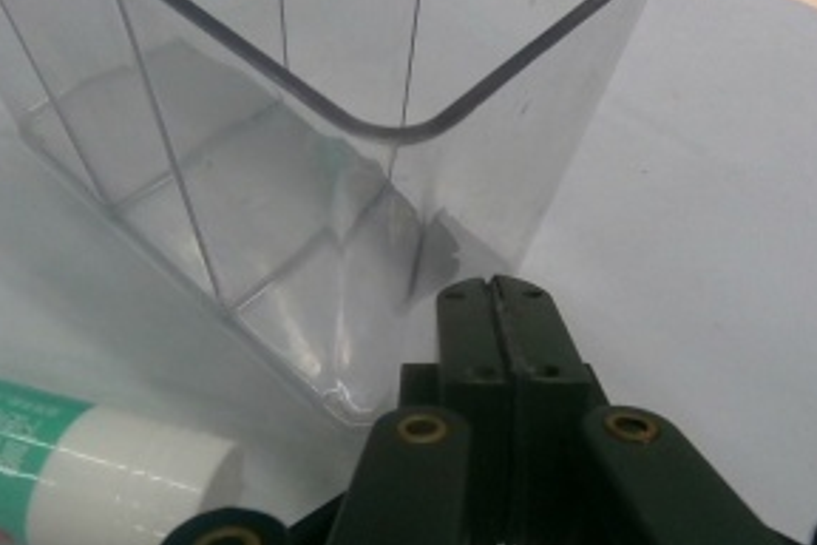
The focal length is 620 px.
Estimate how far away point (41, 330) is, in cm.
13.3
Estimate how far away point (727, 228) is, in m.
0.174
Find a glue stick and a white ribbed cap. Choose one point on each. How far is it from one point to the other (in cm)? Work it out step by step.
Glue stick: at (46, 472), depth ≈ 9.5 cm
White ribbed cap: at (134, 472), depth ≈ 9.7 cm
Difference in the image plane ≈ 1.3 cm
Depth difference = 9.7 − 9.5 = 0.2 cm
Distance = √(difference in the image plane² + depth difference²) = √(1.3² + 0.2²) = 1.3 cm
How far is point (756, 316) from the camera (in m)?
0.159
